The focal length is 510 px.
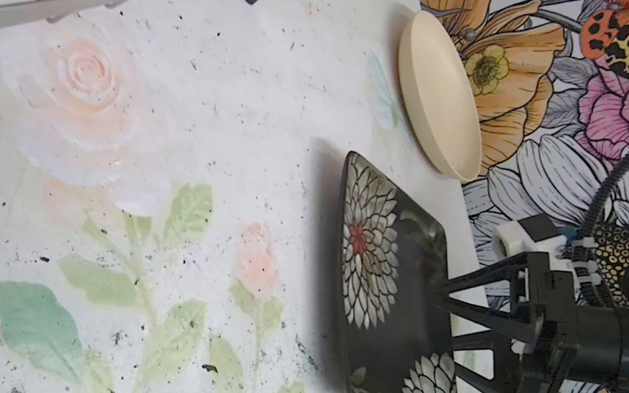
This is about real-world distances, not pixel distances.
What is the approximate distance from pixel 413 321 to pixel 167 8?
0.321 meters

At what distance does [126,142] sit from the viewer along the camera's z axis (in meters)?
0.270

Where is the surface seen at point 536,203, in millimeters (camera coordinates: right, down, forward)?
(283, 14, 773)

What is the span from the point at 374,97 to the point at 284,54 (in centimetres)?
15.9

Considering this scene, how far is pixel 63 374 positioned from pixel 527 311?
333 millimetres

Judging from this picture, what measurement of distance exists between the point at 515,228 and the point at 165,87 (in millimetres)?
354

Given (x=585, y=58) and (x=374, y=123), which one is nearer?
(x=374, y=123)

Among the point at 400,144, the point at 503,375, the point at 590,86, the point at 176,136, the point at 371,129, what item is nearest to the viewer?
the point at 176,136

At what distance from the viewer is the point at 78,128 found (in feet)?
0.804

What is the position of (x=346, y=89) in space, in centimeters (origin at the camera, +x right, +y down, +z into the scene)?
(2.4, -9.3, 51.7)

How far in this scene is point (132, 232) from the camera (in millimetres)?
258

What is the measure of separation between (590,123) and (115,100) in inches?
25.55

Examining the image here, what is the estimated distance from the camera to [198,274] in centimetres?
29.1

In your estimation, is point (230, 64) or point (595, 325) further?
point (595, 325)

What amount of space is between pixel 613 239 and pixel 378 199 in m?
0.415

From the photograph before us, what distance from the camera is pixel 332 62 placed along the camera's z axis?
1.653 ft

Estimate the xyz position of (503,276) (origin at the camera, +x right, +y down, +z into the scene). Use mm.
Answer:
(142, 61, 443)

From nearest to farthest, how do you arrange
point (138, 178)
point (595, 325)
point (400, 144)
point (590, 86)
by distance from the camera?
point (138, 178), point (595, 325), point (400, 144), point (590, 86)

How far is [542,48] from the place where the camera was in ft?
2.549

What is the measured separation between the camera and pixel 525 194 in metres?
0.780

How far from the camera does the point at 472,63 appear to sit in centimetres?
82.0

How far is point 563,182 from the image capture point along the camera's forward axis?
29.89 inches

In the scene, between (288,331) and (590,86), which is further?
(590,86)
